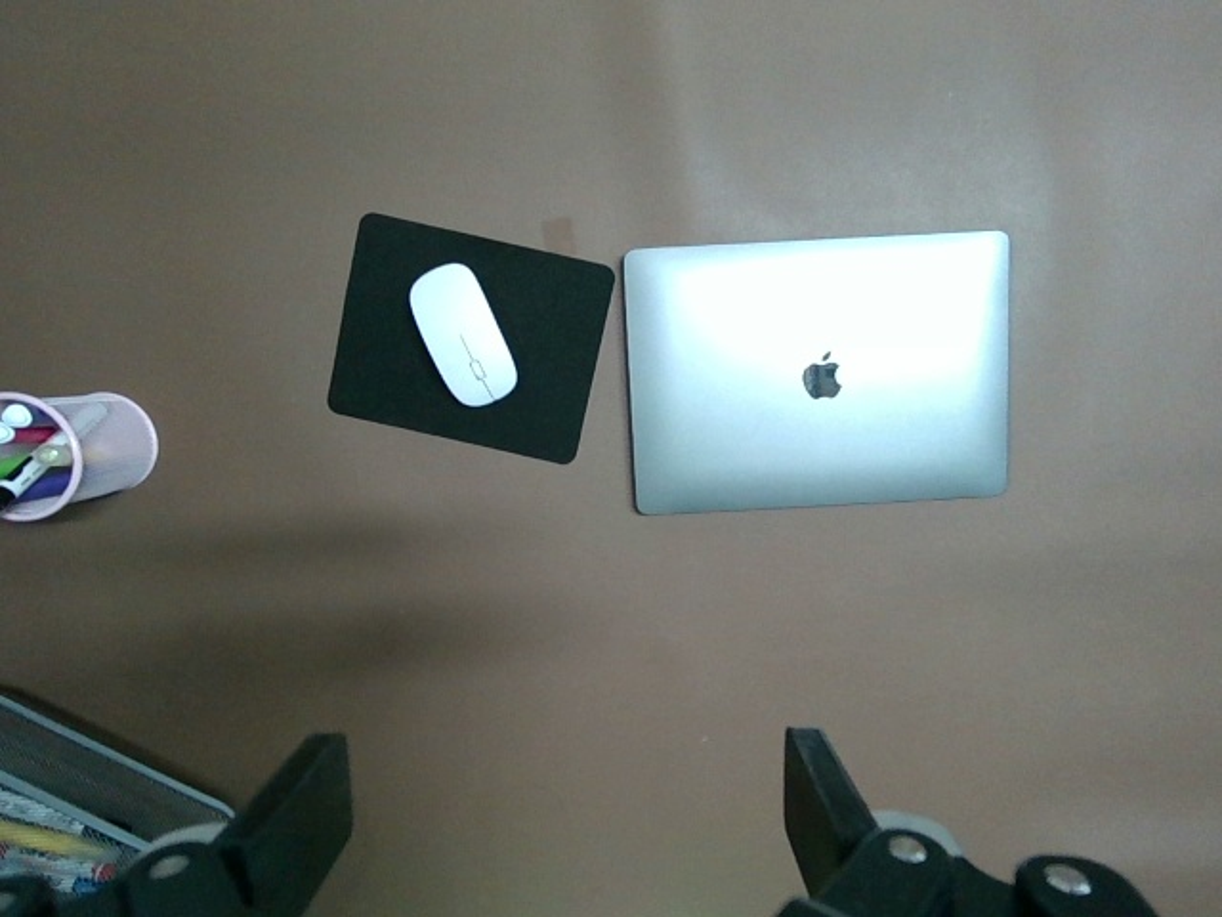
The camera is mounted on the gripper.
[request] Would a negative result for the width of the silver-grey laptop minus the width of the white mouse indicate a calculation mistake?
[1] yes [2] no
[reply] 1
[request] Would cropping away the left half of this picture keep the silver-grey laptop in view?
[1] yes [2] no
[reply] 1
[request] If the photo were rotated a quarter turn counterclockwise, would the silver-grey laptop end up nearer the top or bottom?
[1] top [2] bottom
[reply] 1
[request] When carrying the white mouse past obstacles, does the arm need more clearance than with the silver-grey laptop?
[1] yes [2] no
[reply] 2
